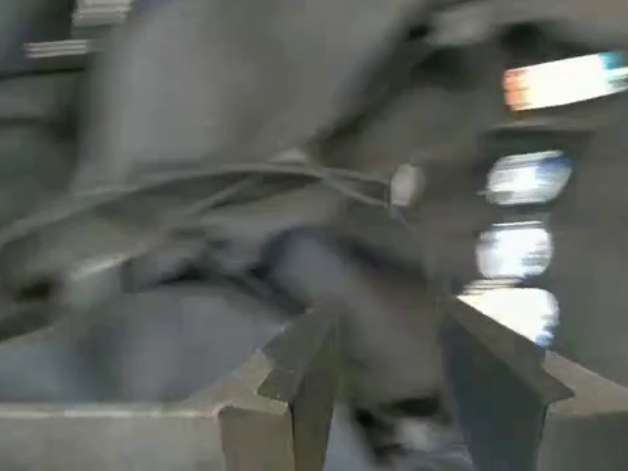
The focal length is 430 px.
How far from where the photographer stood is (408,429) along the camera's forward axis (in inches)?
9.01

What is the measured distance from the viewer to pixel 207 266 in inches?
10.21

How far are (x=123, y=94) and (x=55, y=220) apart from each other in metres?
0.092

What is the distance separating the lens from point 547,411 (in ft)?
0.179

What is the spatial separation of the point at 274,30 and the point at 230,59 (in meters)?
0.031

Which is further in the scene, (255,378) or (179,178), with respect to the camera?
(179,178)

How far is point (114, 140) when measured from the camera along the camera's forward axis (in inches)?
10.42

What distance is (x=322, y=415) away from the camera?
0.078 meters

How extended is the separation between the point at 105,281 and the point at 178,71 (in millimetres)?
135

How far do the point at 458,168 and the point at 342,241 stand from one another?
0.280ft

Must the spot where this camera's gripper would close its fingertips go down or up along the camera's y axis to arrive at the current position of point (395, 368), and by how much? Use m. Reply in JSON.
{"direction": "down", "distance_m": 0.054}

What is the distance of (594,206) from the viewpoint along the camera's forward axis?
25.0 centimetres

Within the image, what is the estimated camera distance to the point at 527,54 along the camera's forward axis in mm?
257

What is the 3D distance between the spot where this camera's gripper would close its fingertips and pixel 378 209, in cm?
14.8

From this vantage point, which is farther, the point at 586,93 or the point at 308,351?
the point at 586,93

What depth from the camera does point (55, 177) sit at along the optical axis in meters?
0.295

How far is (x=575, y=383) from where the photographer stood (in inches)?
2.32

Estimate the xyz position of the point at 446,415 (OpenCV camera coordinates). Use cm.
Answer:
(7.4, 10.0, 22.8)

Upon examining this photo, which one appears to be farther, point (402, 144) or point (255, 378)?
point (402, 144)

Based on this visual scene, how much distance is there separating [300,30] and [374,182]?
0.326 feet

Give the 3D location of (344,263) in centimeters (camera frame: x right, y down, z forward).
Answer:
(1.8, 1.6, 24.5)

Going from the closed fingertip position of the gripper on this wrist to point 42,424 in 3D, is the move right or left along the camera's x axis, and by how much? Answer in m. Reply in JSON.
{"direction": "left", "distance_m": 0.042}

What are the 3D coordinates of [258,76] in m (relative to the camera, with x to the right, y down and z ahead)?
(-0.032, -0.095, 0.256)

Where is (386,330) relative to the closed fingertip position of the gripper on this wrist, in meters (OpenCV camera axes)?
(0.022, 0.033, 0.128)

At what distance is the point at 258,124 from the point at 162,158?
2.38 inches
